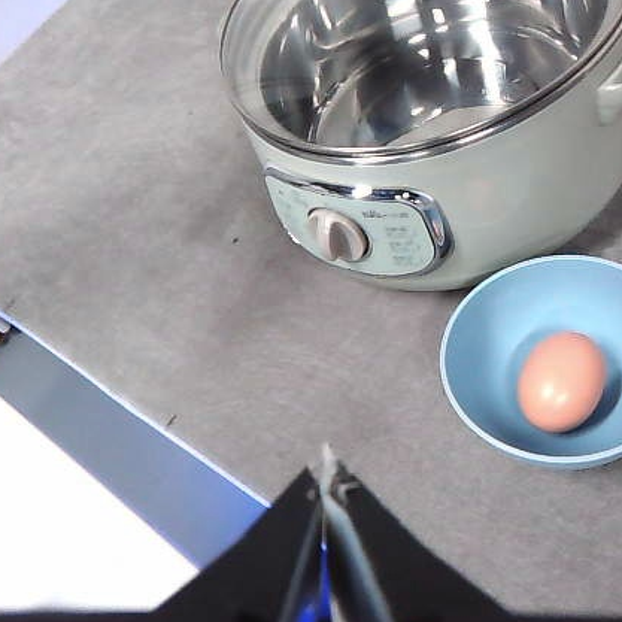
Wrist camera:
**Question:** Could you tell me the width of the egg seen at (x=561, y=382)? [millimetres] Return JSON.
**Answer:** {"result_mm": 42}

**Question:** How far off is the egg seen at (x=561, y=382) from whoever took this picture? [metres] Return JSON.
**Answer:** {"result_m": 0.350}

